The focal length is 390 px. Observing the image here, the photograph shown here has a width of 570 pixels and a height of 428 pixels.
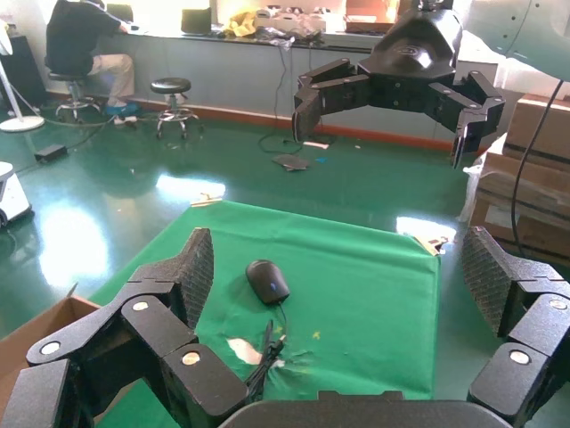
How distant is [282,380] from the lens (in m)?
0.567

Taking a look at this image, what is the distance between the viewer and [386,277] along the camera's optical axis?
0.748m

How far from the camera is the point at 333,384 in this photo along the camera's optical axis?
0.555 meters

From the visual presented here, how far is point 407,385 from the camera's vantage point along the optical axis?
555 mm

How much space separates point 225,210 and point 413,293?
0.488 meters

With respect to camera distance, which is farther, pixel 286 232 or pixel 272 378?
pixel 286 232

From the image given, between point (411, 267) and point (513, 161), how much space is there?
132.7 centimetres

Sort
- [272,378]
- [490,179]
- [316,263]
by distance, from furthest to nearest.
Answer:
[490,179] → [316,263] → [272,378]

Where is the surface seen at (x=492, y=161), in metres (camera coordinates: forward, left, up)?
(1.823, -1.014, 0.256)

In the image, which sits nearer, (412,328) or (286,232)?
(412,328)

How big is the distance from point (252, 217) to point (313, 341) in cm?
39.5

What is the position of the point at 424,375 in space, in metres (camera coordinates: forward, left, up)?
(0.570, -0.212, -0.246)

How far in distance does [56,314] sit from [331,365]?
0.434 meters

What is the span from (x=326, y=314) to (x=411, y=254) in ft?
0.830

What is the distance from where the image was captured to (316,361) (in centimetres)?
59.1

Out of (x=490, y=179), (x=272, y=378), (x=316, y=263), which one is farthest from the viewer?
(x=490, y=179)

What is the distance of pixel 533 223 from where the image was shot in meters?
1.836

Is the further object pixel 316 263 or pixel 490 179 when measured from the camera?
pixel 490 179

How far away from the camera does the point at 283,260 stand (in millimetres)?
799

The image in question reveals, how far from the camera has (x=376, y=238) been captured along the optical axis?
2.807 feet

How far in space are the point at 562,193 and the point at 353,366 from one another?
1.653 meters

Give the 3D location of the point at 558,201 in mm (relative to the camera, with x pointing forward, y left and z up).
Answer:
(1719, -1288, 57)

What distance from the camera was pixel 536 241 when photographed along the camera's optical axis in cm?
187.4
